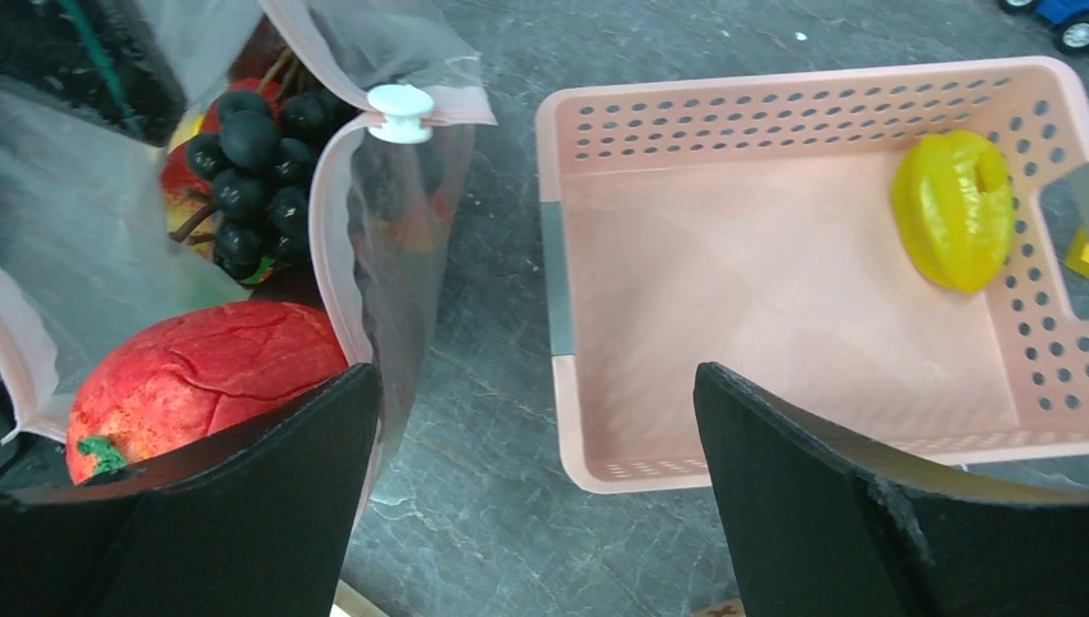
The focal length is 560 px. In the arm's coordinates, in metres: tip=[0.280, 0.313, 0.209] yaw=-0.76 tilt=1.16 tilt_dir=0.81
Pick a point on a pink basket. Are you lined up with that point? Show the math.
Pink basket: pixel (727, 260)
Where the gripper would land if lowered straight down: (542, 423)
Gap right in the image: about 0.121 m
Gap up in the image: about 0.104 m
Image right, in the arm's axes = (cos(yaw), sin(yaw)) = (cos(-0.76), sin(-0.76)) = (0.725, -0.689)
Image up, in the arm's axes = (-sin(yaw), cos(yaw)) = (0.689, 0.725)
Move = gap right * image right + gap up * image up = 0.121 * (0.725, -0.689) + 0.104 * (0.689, 0.725) = (0.159, -0.008) m
New position = tip + move = (0.280, 0.313) + (0.159, -0.008) = (0.439, 0.305) m
Distance to move = sqrt(0.159^2 + (-0.008)^2) = 0.159 m
Lined up (within 0.02 m)? 0.159 >= 0.02, so no
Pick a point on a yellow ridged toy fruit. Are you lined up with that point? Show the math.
Yellow ridged toy fruit: pixel (950, 185)
Where the gripper would land if lowered straight down: (542, 423)
Gap right in the image: about 0.238 m
Gap up in the image: about 0.131 m
Image right, in the arm's axes = (cos(yaw), sin(yaw)) = (cos(-0.76), sin(-0.76)) = (0.725, -0.689)
Image up, in the arm's axes = (-sin(yaw), cos(yaw)) = (0.689, 0.725)
Move = gap right * image right + gap up * image up = 0.238 * (0.725, -0.689) + 0.131 * (0.689, 0.725) = (0.263, -0.069) m
New position = tip + move = (0.280, 0.313) + (0.263, -0.069) = (0.543, 0.244) m
Distance to move = sqrt(0.263^2 + (-0.069)^2) = 0.272 m
Lined up (within 0.02 m)? 0.272 >= 0.02, so no
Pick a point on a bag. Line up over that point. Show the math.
Bag: pixel (96, 277)
Where the gripper would land if lowered straight down: (542, 423)
Gap right in the image: about -0.295 m
Gap up in the image: about 0.095 m
Image right, in the arm's axes = (cos(yaw), sin(yaw)) = (cos(-0.76), sin(-0.76)) = (0.725, -0.689)
Image up, in the arm's axes = (-sin(yaw), cos(yaw)) = (0.689, 0.725)
Move = gap right * image right + gap up * image up = -0.295 * (0.725, -0.689) + 0.095 * (0.689, 0.725) = (-0.148, 0.272) m
New position = tip + move = (0.280, 0.313) + (-0.148, 0.272) = (0.132, 0.585) m
Distance to move = sqrt((-0.148)^2 + 0.272^2) = 0.310 m
Lined up already (within 0.02 m)? 0.310 >= 0.02, so no
